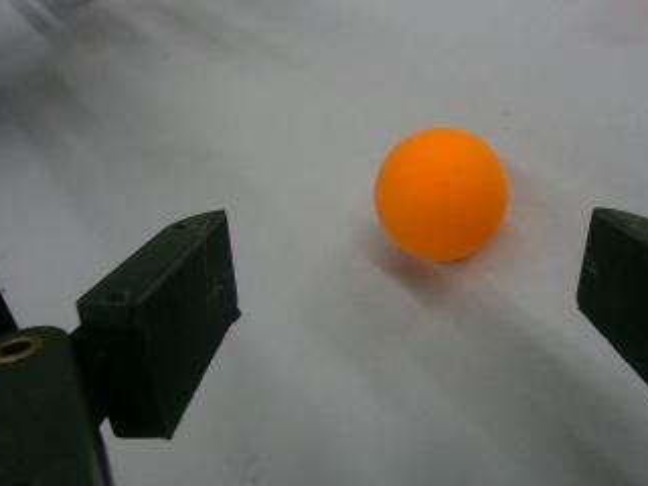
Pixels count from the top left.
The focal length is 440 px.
Question: how wide would u say the orange ball is
Answer in inches. Use a full sentence.
Answer: From the image, the width of the orange ball is estimated at 1.5 inches.

Question: Report the depth value at the orange ball. Answer in inches. Use a full sentence.
Answer: Along the camera's viewing axis, the orange ball is 4.8 inches out.

